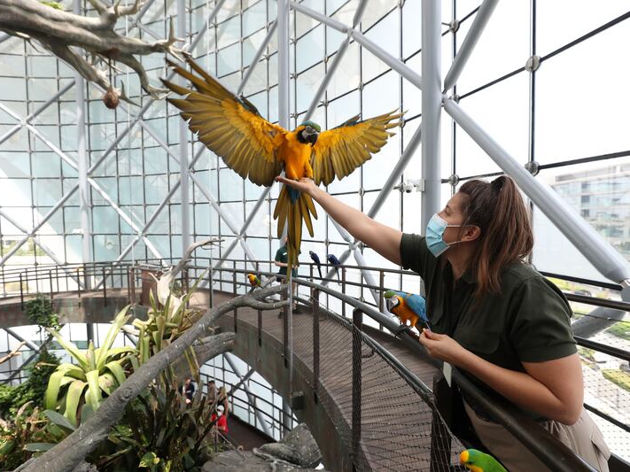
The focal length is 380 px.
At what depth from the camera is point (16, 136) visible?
12838mm

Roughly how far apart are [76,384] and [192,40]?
439 inches

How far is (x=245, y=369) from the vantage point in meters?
10.7

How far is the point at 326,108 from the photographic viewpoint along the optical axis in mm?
7997

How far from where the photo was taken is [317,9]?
26.0 ft

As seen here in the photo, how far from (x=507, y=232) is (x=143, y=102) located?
14.2 m

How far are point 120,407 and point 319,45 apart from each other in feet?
25.9

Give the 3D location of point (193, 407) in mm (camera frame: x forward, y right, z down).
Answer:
(3527, -1146, 1622)

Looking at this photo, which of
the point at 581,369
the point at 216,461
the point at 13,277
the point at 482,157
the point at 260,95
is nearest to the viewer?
the point at 581,369

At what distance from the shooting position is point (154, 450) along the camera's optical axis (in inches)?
124

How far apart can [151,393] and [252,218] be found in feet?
20.9

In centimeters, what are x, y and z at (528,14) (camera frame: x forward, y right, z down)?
(357, 199, -207)

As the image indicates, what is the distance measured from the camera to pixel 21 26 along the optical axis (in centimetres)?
516

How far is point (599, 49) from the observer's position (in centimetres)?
297

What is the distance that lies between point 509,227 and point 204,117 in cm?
134

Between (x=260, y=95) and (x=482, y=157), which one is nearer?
(x=482, y=157)

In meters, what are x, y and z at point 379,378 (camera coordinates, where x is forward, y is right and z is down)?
(2.35, 0.40, 0.88)

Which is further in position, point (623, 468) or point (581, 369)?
point (623, 468)

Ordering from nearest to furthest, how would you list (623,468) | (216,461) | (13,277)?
(623,468) < (216,461) < (13,277)

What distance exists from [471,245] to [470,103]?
13.5ft

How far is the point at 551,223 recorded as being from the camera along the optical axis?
133 inches

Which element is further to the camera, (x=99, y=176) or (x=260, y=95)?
(x=99, y=176)

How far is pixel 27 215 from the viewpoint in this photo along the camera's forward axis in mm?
13023
